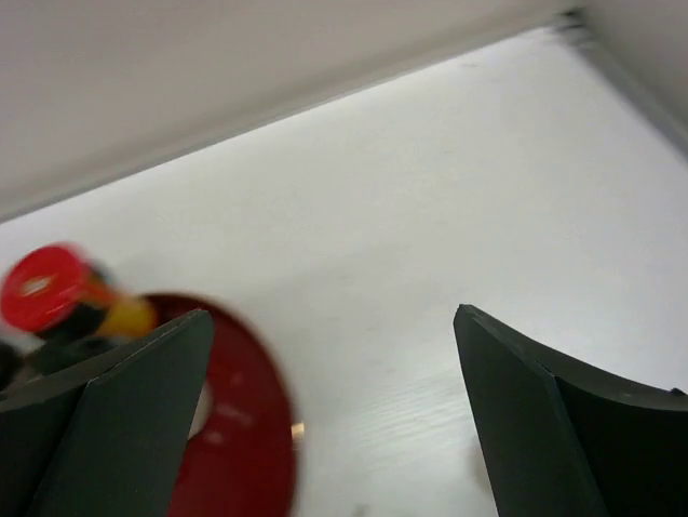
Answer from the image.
Input: How far would I have to move to get from the surface at (131, 262) to the surface at (324, 489) in a straight line?
1: 20.5 centimetres
2: 31.1 centimetres
3: 47.2 centimetres
4: 71.7 centimetres
Output: 2
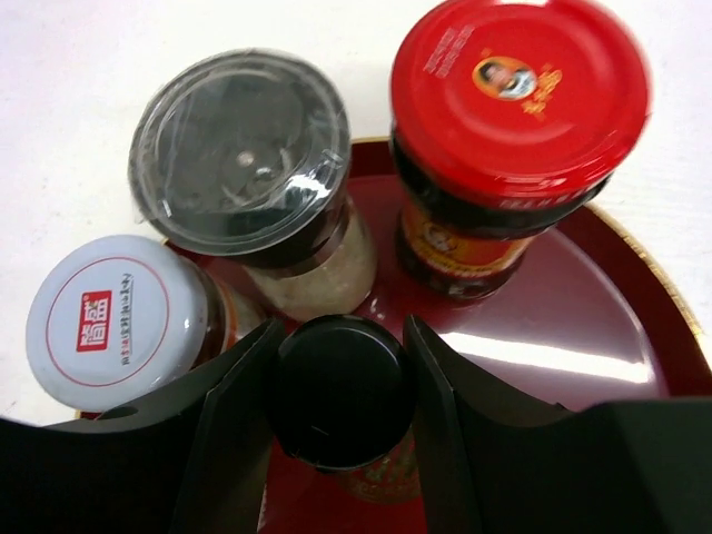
Input: How far would I have to move to get from the surface at (372, 377) to the surface at (415, 347) in a straight line?
1: 1.5 centimetres
2: 2.7 centimetres
Output: 1
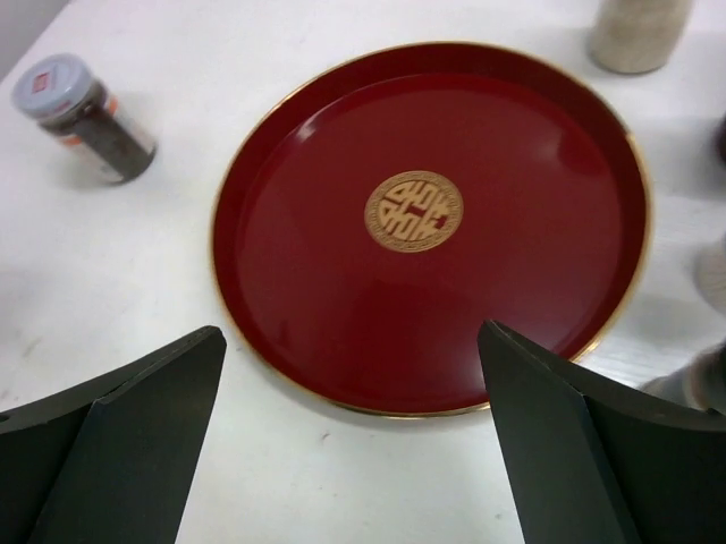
Input: How far would I have to move to get from the surface at (525, 162) to the surface at (607, 295) in a straight line?
1: 17.6 centimetres
2: 11.5 centimetres
Output: 2
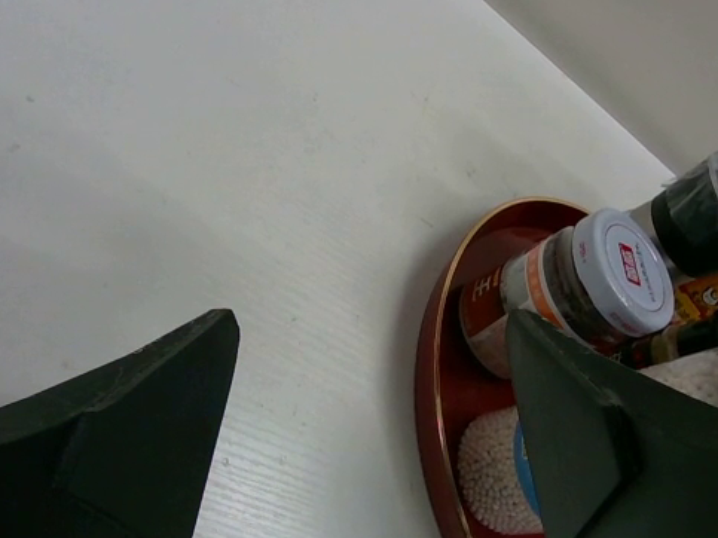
Input: How far would I have to move to get from the surface at (49, 525) to the surface at (104, 342) in a straight line?
1: 9.6 centimetres
2: 15.5 centimetres
3: 3.7 centimetres
4: 6.0 centimetres
Output: 2
